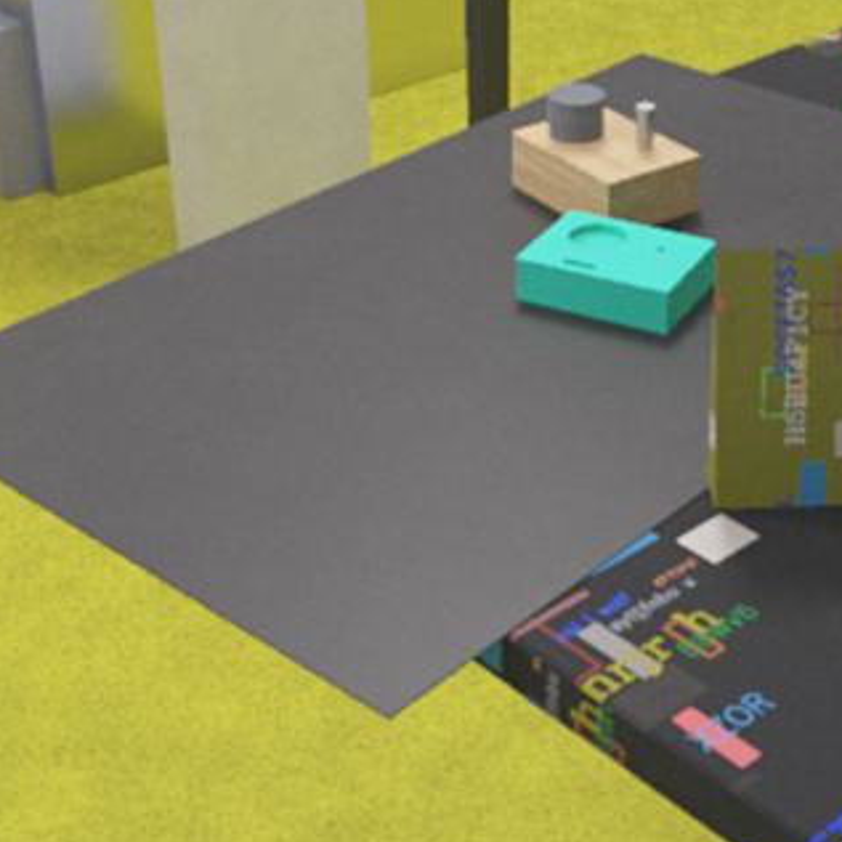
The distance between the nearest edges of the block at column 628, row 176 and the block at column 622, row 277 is 21 mm.
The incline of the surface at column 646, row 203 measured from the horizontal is 90°.
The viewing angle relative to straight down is 58°.
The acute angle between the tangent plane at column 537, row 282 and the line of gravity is 0°.
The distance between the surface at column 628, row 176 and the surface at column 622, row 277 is 105 mm.
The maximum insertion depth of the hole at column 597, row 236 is 5 mm.
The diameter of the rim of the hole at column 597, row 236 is 33 mm.
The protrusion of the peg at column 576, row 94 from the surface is 25 mm.
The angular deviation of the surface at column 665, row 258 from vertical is 90°.
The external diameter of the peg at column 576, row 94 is 34 mm.
